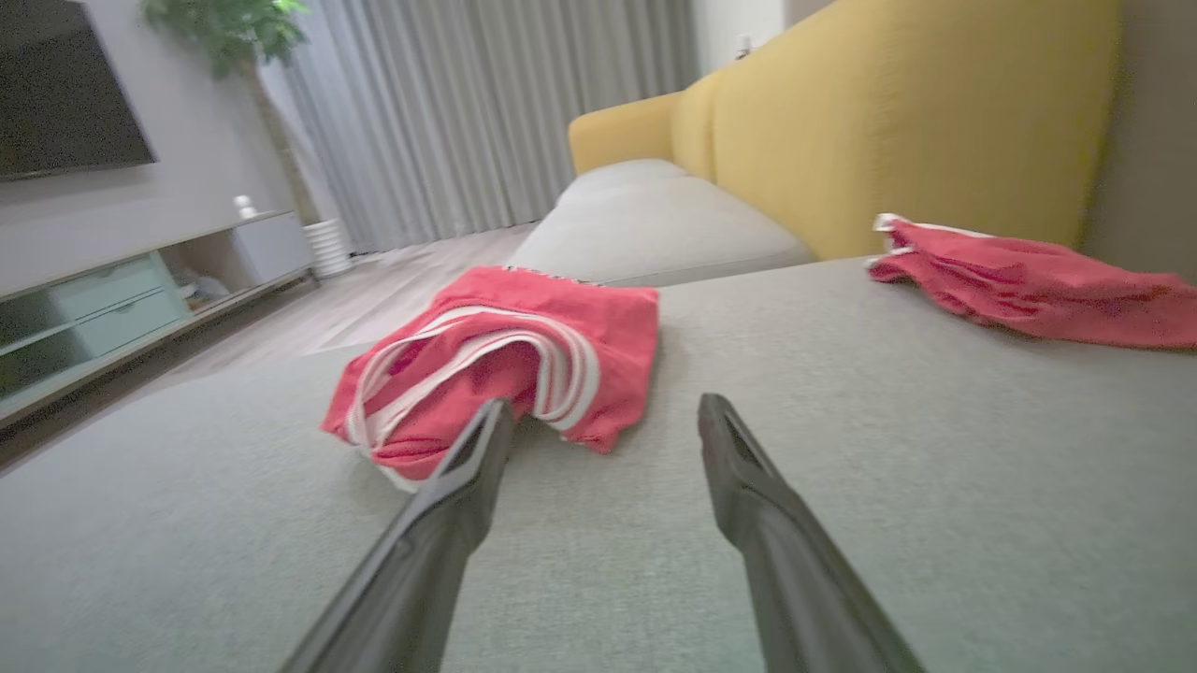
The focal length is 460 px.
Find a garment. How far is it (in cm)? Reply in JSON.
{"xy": [529, 337], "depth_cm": 23.0}
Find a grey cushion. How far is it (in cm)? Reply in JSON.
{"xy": [646, 227], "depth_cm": 87.1}
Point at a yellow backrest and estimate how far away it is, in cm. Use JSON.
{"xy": [920, 106], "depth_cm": 54.0}
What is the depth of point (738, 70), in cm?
125.8
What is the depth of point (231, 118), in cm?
285.1
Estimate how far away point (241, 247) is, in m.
2.412
